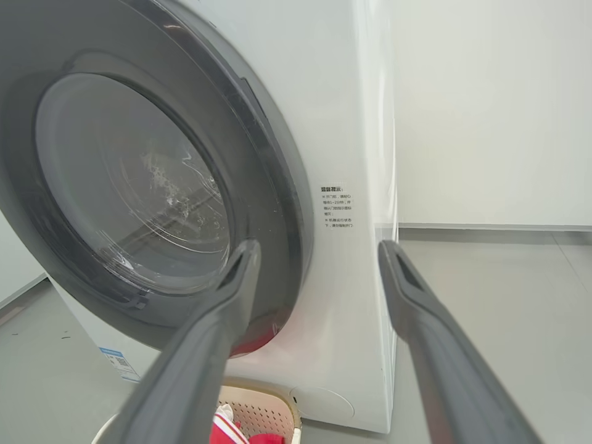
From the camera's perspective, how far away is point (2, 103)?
338 mm

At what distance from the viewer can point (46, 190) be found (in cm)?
43.1

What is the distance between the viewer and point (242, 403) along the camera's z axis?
0.473 m

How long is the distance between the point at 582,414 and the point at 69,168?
0.874 metres

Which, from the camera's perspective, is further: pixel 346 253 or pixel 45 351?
pixel 45 351

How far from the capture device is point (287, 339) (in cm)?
41.2

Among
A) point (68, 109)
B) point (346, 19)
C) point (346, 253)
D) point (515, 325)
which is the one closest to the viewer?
point (346, 19)

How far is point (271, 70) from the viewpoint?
10.14 inches

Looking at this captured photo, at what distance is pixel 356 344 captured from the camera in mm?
379

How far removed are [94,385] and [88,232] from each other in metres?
0.462

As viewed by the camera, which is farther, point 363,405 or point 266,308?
point 363,405

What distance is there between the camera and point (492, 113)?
0.710 metres

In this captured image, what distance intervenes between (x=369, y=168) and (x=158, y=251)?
350mm

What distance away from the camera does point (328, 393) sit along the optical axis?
44.9 centimetres

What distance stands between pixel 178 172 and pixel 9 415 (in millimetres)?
755

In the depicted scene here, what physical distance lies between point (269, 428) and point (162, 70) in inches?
20.28

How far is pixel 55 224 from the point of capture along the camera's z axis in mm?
445

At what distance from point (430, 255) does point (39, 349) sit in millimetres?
1165

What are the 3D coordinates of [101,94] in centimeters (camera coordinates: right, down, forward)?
(-21.3, -14.0, 34.7)

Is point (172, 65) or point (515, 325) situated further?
point (515, 325)

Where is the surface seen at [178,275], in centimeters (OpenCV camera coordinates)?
(-17.2, 7.8, 44.9)

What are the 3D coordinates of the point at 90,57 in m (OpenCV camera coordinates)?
(-0.177, -0.142, 0.272)

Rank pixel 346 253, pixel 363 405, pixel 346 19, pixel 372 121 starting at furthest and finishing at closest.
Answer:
1. pixel 363 405
2. pixel 346 253
3. pixel 372 121
4. pixel 346 19
